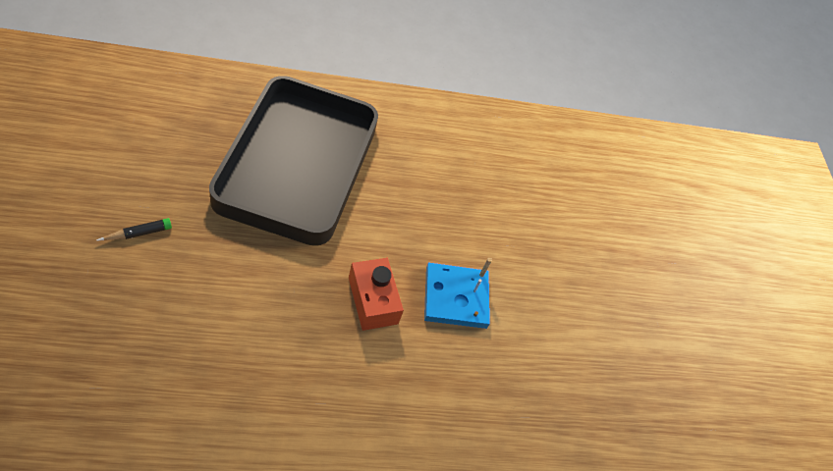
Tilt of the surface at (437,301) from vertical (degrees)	90°
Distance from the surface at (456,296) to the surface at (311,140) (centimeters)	38.8 cm
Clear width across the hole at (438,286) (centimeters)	1.6 cm
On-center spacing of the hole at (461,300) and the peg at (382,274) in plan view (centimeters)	13.4 cm
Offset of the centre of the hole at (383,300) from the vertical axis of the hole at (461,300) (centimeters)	13.1 cm
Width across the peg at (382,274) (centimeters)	2.9 cm
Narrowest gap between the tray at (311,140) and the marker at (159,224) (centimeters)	6.9 cm
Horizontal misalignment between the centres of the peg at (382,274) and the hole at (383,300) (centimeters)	3.7 cm
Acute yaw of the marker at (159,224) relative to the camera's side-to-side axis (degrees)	24°
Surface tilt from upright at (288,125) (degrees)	90°
